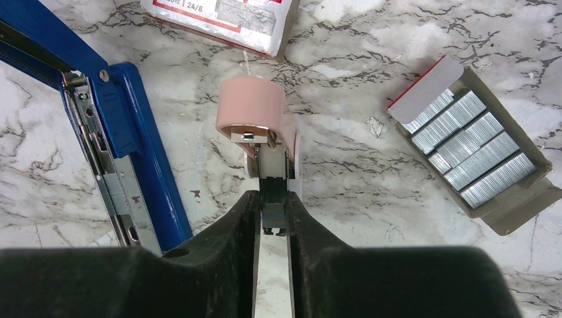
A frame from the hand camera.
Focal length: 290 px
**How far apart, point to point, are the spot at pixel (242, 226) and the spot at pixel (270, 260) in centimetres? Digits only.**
10.2

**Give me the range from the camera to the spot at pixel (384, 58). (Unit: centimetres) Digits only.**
14.0

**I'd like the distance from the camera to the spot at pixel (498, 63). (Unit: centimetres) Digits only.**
13.3

